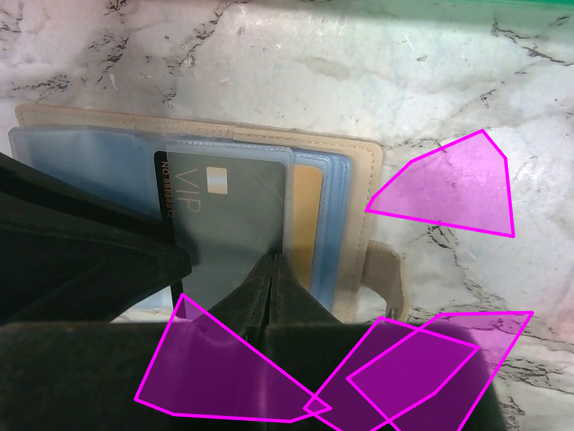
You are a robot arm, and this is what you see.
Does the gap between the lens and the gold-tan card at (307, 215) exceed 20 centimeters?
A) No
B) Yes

A) No

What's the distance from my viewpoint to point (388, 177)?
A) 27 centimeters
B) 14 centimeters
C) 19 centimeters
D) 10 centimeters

B) 14 centimeters

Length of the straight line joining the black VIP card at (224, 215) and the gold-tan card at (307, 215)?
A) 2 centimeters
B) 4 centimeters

B) 4 centimeters

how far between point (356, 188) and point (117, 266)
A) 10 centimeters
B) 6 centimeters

A) 10 centimeters

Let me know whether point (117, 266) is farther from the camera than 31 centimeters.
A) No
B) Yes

A) No

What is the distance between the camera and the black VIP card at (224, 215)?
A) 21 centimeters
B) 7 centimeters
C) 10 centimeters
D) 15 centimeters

D) 15 centimeters

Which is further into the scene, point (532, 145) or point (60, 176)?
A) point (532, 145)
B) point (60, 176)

B) point (60, 176)

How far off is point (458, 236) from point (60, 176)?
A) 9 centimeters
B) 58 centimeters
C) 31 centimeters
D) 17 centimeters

D) 17 centimeters

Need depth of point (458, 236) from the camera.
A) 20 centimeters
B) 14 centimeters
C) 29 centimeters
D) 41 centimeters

B) 14 centimeters

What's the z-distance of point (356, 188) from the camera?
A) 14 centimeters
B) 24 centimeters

A) 14 centimeters

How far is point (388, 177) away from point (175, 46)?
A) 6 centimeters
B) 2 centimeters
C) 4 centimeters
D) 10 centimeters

D) 10 centimeters

